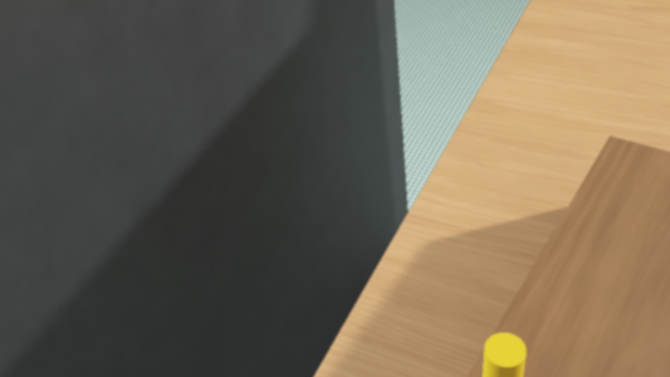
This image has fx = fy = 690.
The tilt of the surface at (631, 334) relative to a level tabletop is 0°.
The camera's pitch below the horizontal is 43°.
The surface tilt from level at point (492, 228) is 0°.
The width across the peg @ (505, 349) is 13 mm.
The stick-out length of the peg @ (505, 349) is 38 mm.
